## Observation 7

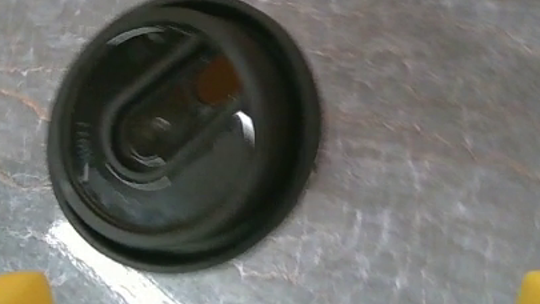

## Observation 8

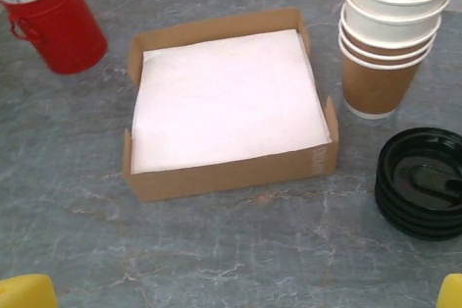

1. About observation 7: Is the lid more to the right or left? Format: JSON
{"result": "left"}
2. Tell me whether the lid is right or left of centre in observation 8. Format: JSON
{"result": "right"}
